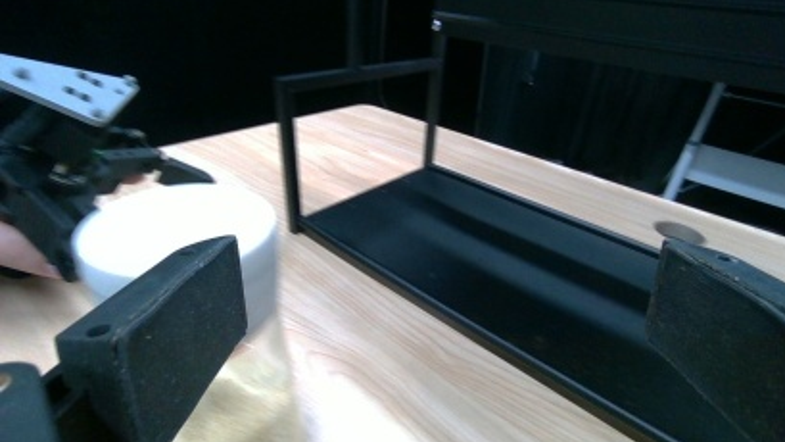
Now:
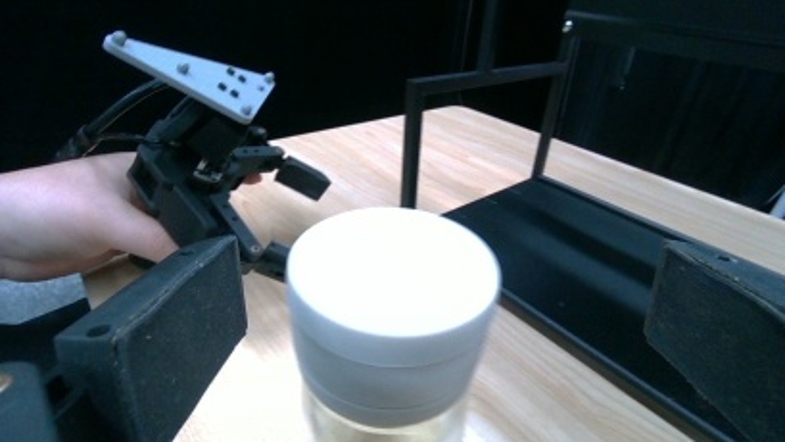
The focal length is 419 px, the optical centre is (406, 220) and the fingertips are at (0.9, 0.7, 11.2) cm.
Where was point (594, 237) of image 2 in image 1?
[474, 216]
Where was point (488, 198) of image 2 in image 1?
[380, 188]
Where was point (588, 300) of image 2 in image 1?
[458, 271]
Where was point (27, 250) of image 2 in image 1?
out of view
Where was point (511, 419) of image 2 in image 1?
[373, 377]
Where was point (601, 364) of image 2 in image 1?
[464, 326]
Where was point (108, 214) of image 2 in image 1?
out of view
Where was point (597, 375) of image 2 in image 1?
[459, 334]
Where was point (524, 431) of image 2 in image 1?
[384, 385]
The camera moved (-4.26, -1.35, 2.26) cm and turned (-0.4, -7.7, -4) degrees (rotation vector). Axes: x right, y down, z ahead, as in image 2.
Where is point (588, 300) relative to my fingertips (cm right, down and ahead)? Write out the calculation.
In image 1: (458, 271)
Lens distortion: small
With the camera's turn undone = (458, 271) rotated by (0.4, 7.7, 4) degrees = (513, 275)
Parallax in x = 513 - 588 = -75 px
Pixels from centre = 513 - 406 = 107 px
Depth = (focal length · move right - pixels from centre · move ahead) / parallax = (419 · (-4.26) - 107 · 2.26) / (-75) = (-1784.94 - 241.82) / (-75) = -2026.76 / (-75) = 27.0 cm
Right of the camera = (x - centre x) · depth / focal length = (588 - 406) · 27.0 / 419 = 11.7 cm
Down from the camera = (y - centre y) · depth / focal length = (300 - 220) · 27.0 / 419 = 5.2 cm
Offset = (right, down, depth) - fingertips = (11.7, 5.2, 27.0) - (0.9, 0.7, 11.2) = (10.8, 4.5, 15.8) cm
Between the fingers? no
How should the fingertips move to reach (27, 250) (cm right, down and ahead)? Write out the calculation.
In image 1: out of view, so can't triangulate
Depth ≈ 23.9 cm
Right of the camera ≈ -21.8 cm
Down from the camera ≈ 1.7 cm
Offset = (right, down, depth) - fingertips = (-21.8, 1.7, 23.9) - (0.9, 0.7, 11.2) = (-22.7, 1.0, 12.7) cm
Between the fingers? no
